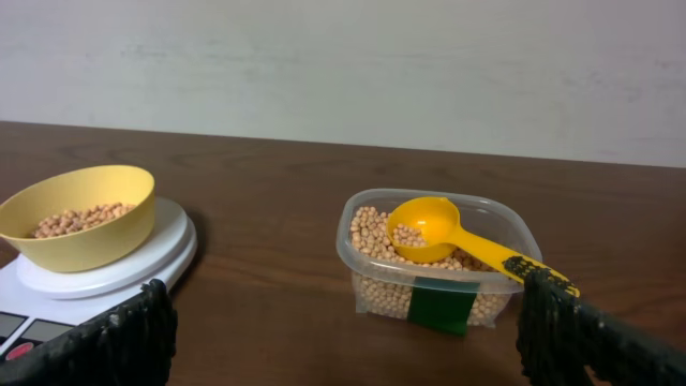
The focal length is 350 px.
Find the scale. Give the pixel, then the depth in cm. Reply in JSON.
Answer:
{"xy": [107, 267], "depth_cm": 28.6}

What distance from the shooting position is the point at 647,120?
560 mm

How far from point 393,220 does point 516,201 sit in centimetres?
25.4

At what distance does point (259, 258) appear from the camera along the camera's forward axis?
1.166 feet

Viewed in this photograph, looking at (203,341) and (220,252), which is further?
(220,252)

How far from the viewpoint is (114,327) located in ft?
0.24

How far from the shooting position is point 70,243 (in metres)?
0.25

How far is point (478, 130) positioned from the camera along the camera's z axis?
0.60 m

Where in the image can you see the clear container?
(440, 267)

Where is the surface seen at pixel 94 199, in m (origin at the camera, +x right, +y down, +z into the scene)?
(-0.244, 0.009, 0.343)

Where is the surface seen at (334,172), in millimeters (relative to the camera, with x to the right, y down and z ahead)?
(-7, -28, 521)

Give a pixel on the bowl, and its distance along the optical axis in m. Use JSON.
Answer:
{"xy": [78, 214], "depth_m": 0.328}

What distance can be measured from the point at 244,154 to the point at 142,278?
309 millimetres

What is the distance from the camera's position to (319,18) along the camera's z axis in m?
0.52

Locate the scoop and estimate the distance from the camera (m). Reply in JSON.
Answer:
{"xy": [430, 227], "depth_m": 0.322}

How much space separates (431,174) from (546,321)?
18.38 inches

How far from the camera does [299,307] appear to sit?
0.996 ft

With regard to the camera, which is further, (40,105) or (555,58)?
(40,105)

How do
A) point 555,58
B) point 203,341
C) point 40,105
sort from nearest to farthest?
1. point 203,341
2. point 555,58
3. point 40,105

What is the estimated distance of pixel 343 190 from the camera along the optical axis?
0.47 metres

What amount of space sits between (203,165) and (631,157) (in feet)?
2.35
